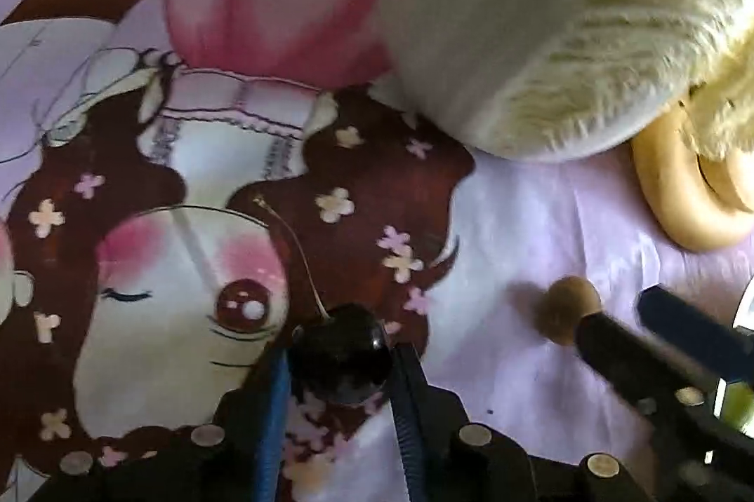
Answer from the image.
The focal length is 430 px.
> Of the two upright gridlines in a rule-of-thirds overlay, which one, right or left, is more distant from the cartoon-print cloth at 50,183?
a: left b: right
b
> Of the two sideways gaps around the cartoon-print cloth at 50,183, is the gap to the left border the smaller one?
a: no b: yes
b
